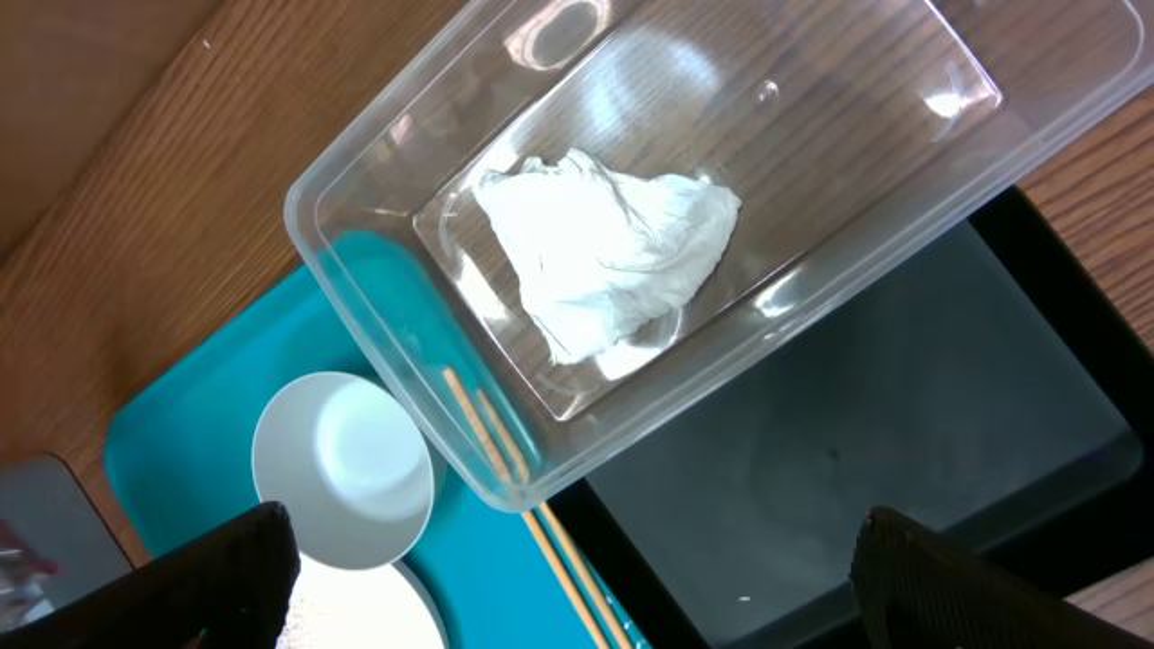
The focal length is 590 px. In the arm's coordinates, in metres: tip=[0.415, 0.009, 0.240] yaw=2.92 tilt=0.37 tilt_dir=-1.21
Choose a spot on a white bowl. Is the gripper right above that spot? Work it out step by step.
White bowl: pixel (343, 462)
Spot straight below the gripper: (665, 333)
Error right in the image ≈ -0.209 m
Error up in the image ≈ -0.093 m
Image right, in the arm's axes = (cos(yaw), sin(yaw)) = (cos(2.92), sin(2.92)) = (-0.976, 0.220)
Image up, in the arm's axes = (-sin(yaw), cos(yaw)) = (-0.220, -0.976)
Move = error right · image right + error up · image up = -0.209 · (-0.976, 0.220) + (-0.093) · (-0.220, -0.976) = (0.224, 0.045) m
Target = tip + move = (0.415, 0.009) + (0.224, 0.045) = (0.639, 0.054) m
Distance to move = √(0.224² + 0.045²) = 0.228 m
Lined up (within 0.02 m)? 0.228 ≥ 0.02, so no
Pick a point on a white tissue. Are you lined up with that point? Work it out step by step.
White tissue: pixel (615, 237)
Spot straight below the gripper: (665, 333)
Error right in the image ≈ -0.025 m
Error up in the image ≈ 0.054 m
Image right, in the arm's axes = (cos(yaw), sin(yaw)) = (cos(2.92), sin(2.92)) = (-0.976, 0.220)
Image up, in the arm's axes = (-sin(yaw), cos(yaw)) = (-0.220, -0.976)
Move = error right · image right + error up · image up = -0.025 · (-0.976, 0.220) + 0.054 · (-0.220, -0.976) = (0.013, -0.058) m
Target = tip + move = (0.415, 0.009) + (0.013, -0.058) = (0.428, -0.049) m
Distance to move = √(0.013² + (-0.058)²) = 0.059 m
Lined up (within 0.02 m)? 0.059 ≥ 0.02, so no
